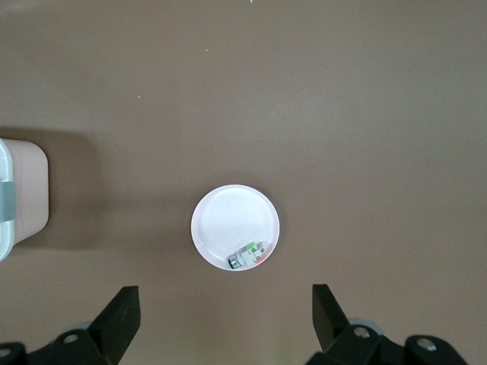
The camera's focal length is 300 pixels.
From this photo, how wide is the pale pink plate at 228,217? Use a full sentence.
Edge to edge, the pale pink plate at 228,217 spans 18.5 cm.

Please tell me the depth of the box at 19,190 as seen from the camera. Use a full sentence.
The range from the camera to the box at 19,190 is 51.2 cm.

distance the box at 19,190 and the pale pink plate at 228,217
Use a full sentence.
From the box at 19,190 to the pale pink plate at 228,217 it is 38.4 cm.

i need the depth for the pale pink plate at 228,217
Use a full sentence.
The estimated depth of the pale pink plate at 228,217 from the camera is 62.7 cm.

